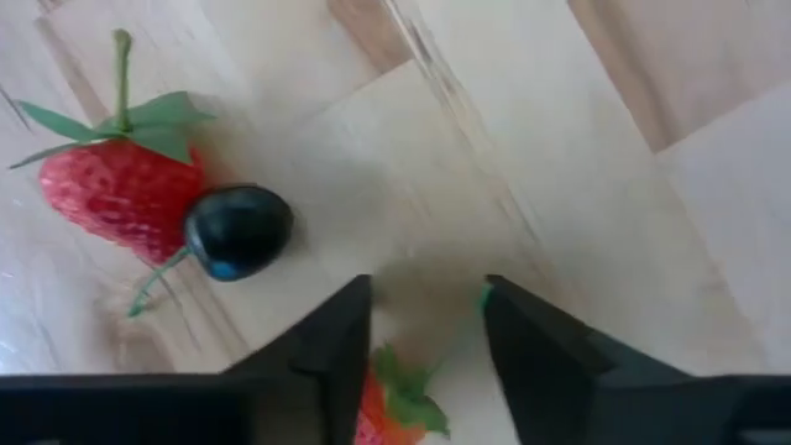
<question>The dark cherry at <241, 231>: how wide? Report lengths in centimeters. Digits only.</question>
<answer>2.3</answer>
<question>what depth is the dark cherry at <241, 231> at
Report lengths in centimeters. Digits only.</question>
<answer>9.1</answer>
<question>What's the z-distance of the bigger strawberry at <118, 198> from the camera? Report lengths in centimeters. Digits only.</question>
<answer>8.8</answer>
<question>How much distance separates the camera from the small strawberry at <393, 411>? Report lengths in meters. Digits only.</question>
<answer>0.107</answer>
